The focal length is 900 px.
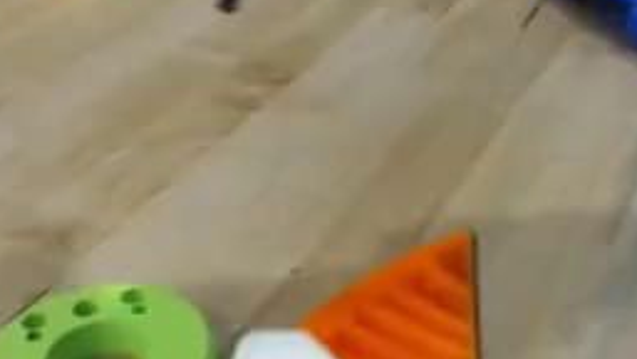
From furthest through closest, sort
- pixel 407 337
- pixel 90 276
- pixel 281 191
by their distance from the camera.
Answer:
1. pixel 281 191
2. pixel 90 276
3. pixel 407 337

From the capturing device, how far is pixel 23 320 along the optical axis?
38.6 centimetres

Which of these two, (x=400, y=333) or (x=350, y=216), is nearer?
(x=400, y=333)

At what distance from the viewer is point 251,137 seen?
0.529 m

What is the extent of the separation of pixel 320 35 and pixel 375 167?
16.3cm

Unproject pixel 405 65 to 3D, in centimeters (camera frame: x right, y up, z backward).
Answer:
(5.8, 7.5, -59.6)

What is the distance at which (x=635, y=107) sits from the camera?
0.546 metres

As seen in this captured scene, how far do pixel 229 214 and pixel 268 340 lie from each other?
1.035ft

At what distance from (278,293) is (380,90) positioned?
193 millimetres

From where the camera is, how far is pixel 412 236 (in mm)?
449

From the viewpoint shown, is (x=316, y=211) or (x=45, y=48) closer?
(x=316, y=211)

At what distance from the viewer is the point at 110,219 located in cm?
47.0

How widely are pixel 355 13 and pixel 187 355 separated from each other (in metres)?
0.359

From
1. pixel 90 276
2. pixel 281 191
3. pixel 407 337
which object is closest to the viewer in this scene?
pixel 407 337

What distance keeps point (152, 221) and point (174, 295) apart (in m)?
0.083

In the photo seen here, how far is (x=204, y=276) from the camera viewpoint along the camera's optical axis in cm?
43.2

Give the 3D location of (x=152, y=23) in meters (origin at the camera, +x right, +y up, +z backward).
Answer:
(-0.109, 0.106, -0.651)

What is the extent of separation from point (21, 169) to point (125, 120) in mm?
65

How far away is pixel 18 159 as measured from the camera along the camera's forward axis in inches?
20.35

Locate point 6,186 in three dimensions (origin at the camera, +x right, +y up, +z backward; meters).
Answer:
(-0.156, -0.005, -0.498)

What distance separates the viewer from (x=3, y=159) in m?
0.517

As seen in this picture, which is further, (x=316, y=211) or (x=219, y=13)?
(x=219, y=13)

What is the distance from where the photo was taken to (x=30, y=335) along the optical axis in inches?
14.93
